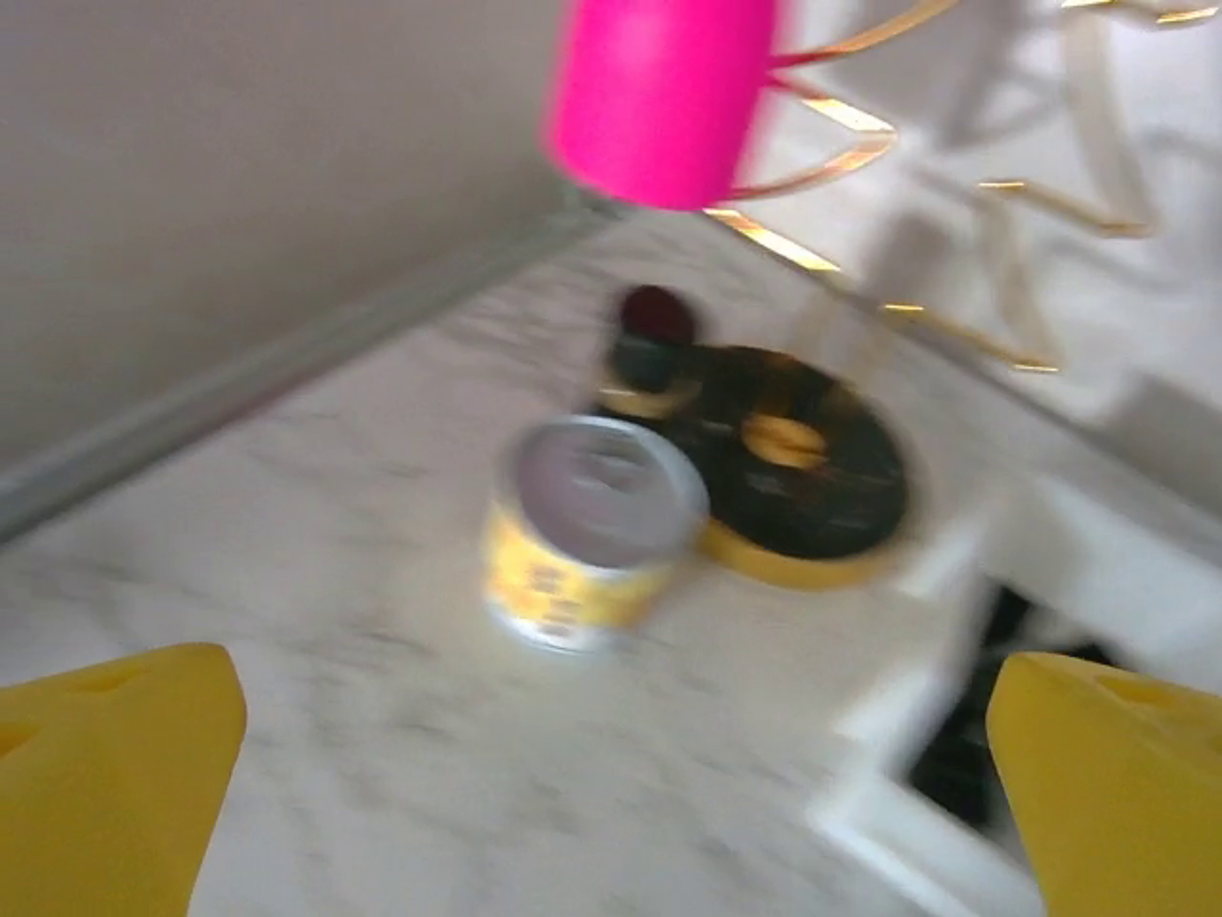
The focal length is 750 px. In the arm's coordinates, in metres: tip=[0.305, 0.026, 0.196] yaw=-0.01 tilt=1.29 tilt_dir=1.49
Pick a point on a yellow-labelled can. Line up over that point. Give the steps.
Yellow-labelled can: pixel (585, 526)
Where the gripper would land: below the picture
Error right in the picture ≈ 0.020 m
Error up in the picture ≈ 0.124 m
Picture right, in the arm's axes = (cos(yaw), sin(yaw)) = (cos(-0.01), sin(-0.01)) = (1.000, -0.010)
Picture up, in the arm's axes = (-sin(yaw), cos(yaw)) = (0.010, 1.000)
Move = error right × picture right + error up × picture up = 0.020 × (1.000, -0.010) + 0.124 × (0.010, 1.000) = (0.021, 0.124) m
New position = tip + move = (0.305, 0.026) + (0.021, 0.124) = (0.326, 0.150) m
Length of the move = √(0.021² + 0.124²) = 0.126 m
Lined up before the move (within 0.02 m)? 0.126 ≥ 0.02, so no
